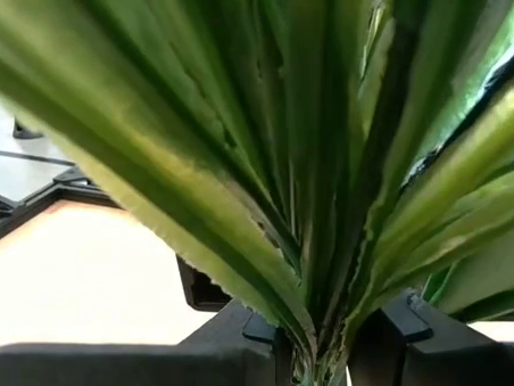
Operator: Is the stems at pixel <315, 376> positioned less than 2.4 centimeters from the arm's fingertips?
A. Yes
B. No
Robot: B.
